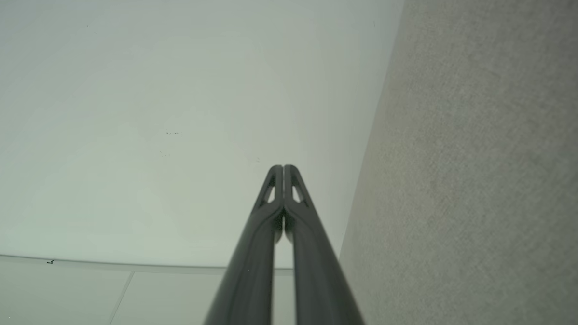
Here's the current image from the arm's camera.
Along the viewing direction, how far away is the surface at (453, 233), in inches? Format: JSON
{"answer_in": 7.3}
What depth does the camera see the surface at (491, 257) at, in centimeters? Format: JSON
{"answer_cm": 15.3}
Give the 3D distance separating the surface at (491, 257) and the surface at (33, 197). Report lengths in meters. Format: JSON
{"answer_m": 1.005}
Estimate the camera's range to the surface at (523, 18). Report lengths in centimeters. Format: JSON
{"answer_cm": 12.8}
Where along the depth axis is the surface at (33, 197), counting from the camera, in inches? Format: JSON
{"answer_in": 25.0}
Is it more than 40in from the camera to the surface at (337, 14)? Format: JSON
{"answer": false}
